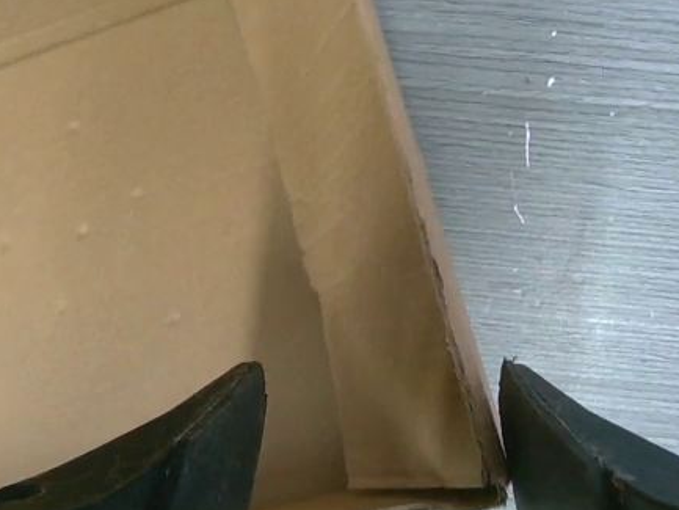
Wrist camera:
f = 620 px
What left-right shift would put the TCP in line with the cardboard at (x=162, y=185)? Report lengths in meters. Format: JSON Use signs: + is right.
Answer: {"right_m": -0.082}
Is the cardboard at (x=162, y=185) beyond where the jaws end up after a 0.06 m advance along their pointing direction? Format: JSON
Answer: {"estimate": true}
